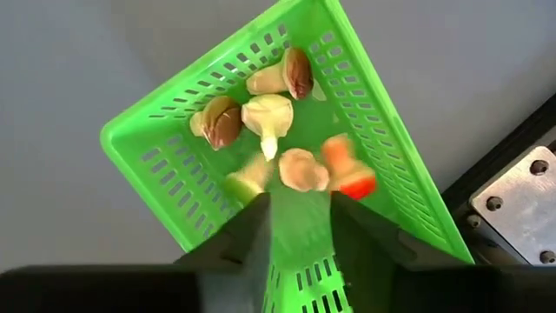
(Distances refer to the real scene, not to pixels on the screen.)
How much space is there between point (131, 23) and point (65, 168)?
4.17 inches

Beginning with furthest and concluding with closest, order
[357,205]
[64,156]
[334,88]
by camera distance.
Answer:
[64,156] → [334,88] → [357,205]

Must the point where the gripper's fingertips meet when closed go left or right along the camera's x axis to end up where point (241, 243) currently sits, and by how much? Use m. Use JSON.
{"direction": "left", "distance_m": 0.019}

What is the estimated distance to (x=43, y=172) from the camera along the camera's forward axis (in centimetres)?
19.0

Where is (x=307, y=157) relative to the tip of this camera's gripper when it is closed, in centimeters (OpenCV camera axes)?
(0.6, -1.8, 4.7)

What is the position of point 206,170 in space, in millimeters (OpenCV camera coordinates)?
(-43, 9, 172)

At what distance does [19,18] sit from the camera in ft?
0.53

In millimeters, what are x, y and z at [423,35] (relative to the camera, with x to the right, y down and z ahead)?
(81, -67, 155)

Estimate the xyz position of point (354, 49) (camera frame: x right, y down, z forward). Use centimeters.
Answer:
(3.0, -4.2, 11.1)

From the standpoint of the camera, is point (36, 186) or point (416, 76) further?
point (36, 186)

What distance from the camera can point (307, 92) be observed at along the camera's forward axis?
156 mm

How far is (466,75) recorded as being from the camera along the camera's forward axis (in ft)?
0.53

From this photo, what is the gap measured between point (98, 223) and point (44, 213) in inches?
1.53

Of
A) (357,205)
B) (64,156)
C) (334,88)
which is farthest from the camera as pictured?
(64,156)

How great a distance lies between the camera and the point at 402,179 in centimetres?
14.2

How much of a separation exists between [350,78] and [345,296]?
11.8cm

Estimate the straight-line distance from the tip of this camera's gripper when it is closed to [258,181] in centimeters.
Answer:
6.1

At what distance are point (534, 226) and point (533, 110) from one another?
0.07 m

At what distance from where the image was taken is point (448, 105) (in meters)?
0.17

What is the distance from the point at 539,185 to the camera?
158 millimetres

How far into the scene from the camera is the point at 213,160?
0.18 m

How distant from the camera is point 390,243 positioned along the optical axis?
6.7 centimetres

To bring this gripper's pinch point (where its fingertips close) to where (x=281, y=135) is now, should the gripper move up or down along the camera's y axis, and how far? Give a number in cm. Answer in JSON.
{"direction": "up", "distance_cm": 3.0}

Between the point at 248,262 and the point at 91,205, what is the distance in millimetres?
182

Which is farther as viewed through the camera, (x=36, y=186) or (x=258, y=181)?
(x=36, y=186)

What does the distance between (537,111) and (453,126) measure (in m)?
0.05

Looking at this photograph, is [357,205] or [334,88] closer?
[357,205]
